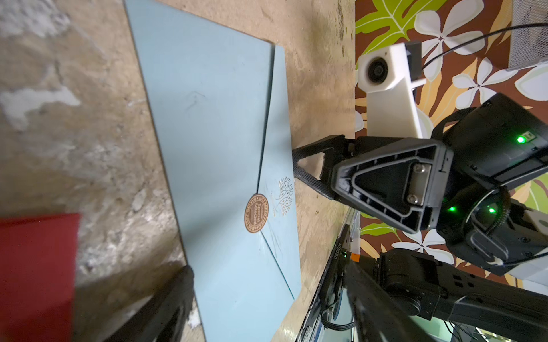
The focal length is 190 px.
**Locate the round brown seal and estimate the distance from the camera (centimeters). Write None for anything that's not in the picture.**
[256, 213], 14.4 cm

